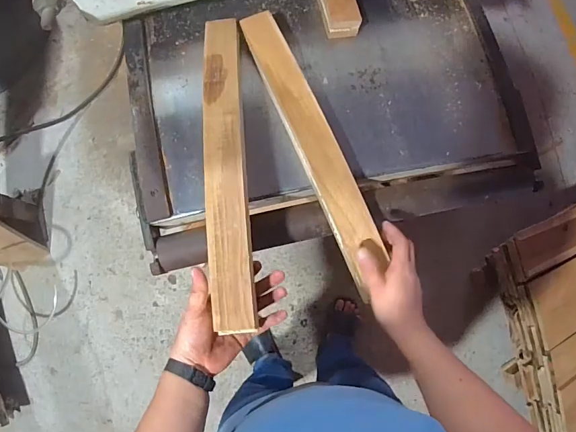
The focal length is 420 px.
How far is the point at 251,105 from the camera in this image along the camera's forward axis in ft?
2.181

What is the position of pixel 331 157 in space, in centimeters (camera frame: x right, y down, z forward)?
(6.2, -8.6, 59.6)

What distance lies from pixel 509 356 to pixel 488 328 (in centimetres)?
16.7

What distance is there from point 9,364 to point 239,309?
4.570 ft

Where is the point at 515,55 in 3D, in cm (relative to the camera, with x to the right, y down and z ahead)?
(102.2, -76.6, 158.8)

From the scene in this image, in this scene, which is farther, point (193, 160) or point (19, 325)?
point (19, 325)

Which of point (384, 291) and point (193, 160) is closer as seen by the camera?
point (384, 291)

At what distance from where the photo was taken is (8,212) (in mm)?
1187

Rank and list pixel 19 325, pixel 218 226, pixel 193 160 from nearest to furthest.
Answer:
pixel 218 226
pixel 193 160
pixel 19 325

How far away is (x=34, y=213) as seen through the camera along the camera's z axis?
4.601 feet

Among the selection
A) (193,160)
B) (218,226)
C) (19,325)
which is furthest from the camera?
(19,325)

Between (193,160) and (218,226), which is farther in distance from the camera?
(193,160)

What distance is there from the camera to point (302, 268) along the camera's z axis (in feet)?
4.690

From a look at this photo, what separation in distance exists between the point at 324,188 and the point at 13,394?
1530 millimetres

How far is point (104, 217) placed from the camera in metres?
1.405

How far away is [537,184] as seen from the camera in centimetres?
69.4

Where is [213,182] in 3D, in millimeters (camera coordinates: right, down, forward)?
(-95, -44, 524)

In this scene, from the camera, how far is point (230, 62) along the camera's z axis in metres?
0.578

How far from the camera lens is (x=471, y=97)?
685 mm

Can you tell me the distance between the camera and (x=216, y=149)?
21.12 inches

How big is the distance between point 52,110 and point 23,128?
0.501ft

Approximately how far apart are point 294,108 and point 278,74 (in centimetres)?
5.9

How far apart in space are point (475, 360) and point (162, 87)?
1.481m
